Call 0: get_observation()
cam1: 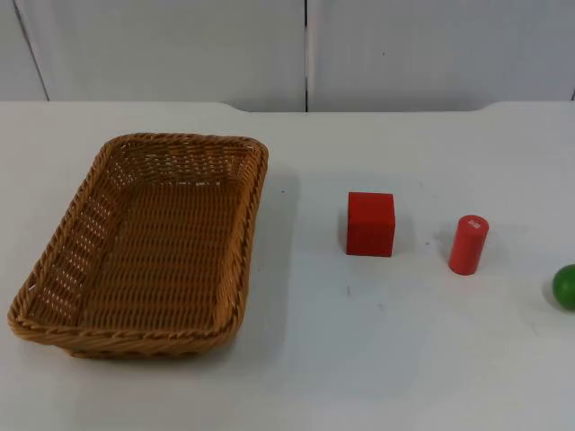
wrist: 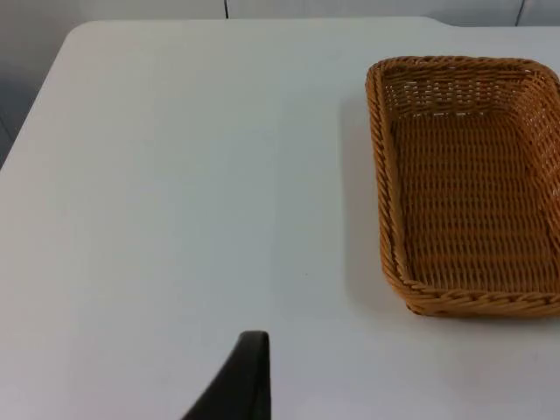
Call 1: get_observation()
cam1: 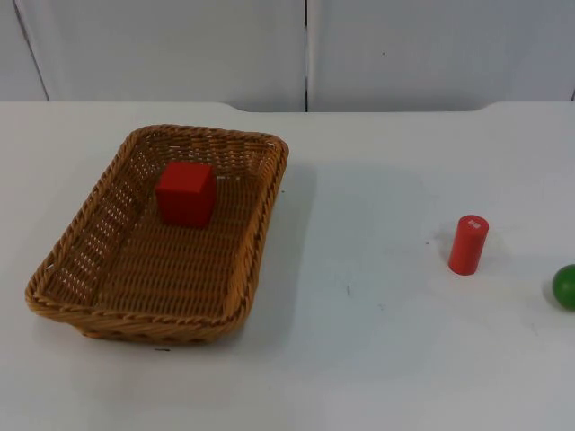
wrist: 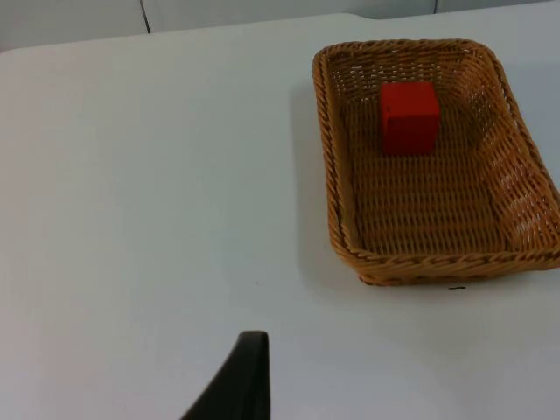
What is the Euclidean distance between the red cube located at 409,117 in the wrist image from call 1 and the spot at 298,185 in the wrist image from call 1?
About 12.5cm.
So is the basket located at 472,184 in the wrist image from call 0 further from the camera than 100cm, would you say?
No.
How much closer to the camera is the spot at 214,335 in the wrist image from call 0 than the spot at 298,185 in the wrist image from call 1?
9.9cm.
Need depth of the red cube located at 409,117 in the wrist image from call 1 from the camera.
About 50.5cm.
